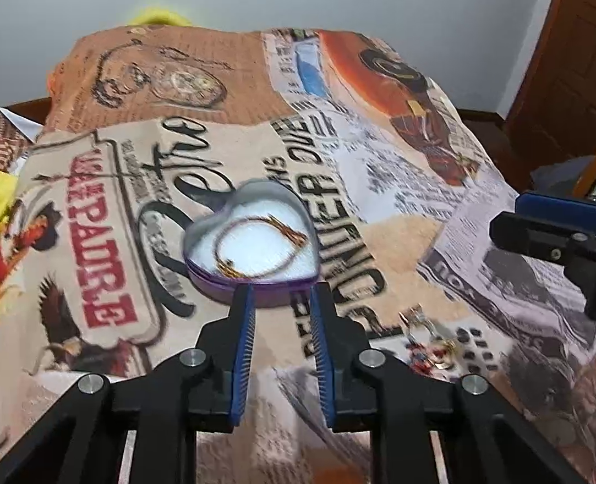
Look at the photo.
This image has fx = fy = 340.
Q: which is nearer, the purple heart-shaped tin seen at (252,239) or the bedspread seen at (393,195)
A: The purple heart-shaped tin
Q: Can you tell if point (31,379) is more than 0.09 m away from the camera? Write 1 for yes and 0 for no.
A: 1
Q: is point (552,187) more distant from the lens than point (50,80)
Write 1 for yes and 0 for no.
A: 1
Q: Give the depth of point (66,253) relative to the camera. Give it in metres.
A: 0.224 m
